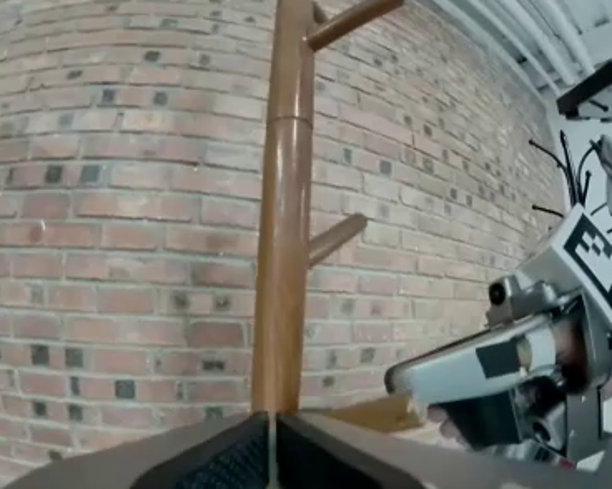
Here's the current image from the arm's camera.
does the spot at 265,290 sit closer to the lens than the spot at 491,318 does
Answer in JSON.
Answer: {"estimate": true}
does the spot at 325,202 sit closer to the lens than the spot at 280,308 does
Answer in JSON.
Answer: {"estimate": false}
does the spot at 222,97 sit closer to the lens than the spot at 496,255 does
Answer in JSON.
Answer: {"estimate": true}
